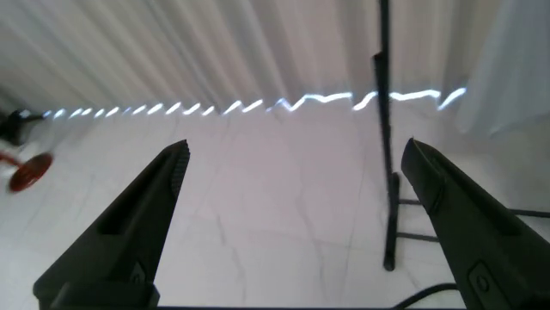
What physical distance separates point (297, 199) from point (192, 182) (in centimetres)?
63.6

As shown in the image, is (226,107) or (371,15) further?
(226,107)

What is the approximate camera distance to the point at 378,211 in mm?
1144

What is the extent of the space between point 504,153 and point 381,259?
0.667 meters

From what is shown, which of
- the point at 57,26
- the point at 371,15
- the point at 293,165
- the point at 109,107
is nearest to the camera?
the point at 371,15

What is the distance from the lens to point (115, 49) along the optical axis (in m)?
1.766

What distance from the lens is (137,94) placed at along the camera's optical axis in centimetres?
209.7

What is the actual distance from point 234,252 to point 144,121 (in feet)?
4.521

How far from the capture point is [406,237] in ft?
3.427

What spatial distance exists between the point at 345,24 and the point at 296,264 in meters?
1.058

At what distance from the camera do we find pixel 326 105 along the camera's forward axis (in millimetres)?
1606

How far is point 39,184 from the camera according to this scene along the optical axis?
213.3cm

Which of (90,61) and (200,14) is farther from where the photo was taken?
(90,61)

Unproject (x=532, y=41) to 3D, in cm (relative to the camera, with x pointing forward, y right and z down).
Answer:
(61.5, 57.4, -25.4)

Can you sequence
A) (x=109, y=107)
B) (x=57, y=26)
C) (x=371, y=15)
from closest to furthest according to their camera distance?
(x=371, y=15) < (x=57, y=26) < (x=109, y=107)

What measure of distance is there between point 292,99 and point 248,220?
78.2cm

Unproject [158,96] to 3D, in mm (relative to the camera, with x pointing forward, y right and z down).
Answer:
(2047, -837, -442)

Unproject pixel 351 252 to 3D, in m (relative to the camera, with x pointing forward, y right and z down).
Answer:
(1.081, 0.305, 0.372)

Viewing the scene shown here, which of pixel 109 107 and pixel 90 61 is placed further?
pixel 109 107

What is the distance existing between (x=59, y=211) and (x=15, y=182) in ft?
2.447

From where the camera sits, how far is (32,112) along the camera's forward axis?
9.165 feet

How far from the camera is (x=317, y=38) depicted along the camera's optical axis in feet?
4.448

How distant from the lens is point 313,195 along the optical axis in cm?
129.3
